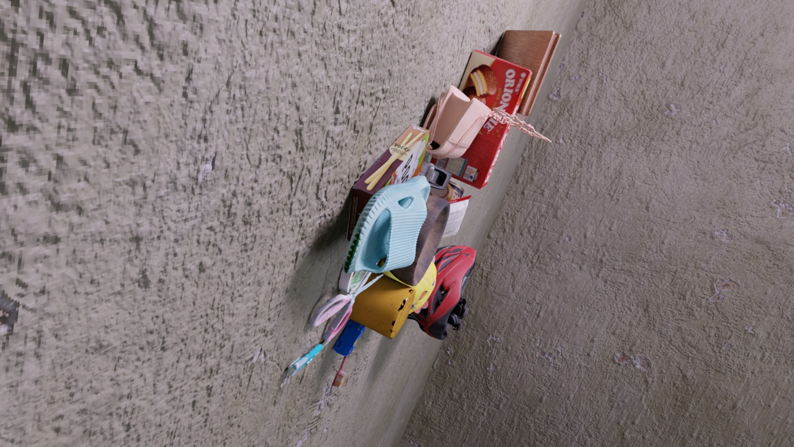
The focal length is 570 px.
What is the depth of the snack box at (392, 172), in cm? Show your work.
Edges: (348, 215), (429, 134)
Real size parallel to the image plane: about 16.9 cm
Size in the image = sqrt((429 - 348)^2 + (215 - 134)^2) = 115 px
Depth = focal length * real size / size in the image = 570 * 16.9 / 115 = 83.8 cm
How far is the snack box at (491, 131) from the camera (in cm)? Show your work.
Edges: (502, 59), (455, 179)
Real size parallel to the image plane: about 24.5 cm
Size in the image = sqrt((502 - 455)^2 + (179 - 59)^2) = 129 px
Depth = focal length * real size / size in the image = 570 * 24.5 / 129 = 108.3 cm
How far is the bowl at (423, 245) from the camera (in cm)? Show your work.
Edges: (445, 199), (402, 281)
Real size parallel to the image plane: about 16.2 cm
Size in the image = sqrt((445 - 402)^2 + (281 - 199)^2) = 93 px
Depth = focal length * real size / size in the image = 570 * 16.2 / 93 = 99.3 cm
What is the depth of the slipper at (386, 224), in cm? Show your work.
Edges: (411, 178), (384, 272)
Real size parallel to the image plane: about 13.8 cm
Size in the image = sqrt((411 - 384)^2 + (272 - 178)^2) = 98 px
Depth = focal length * real size / size in the image = 570 * 13.8 / 98 = 80.3 cm
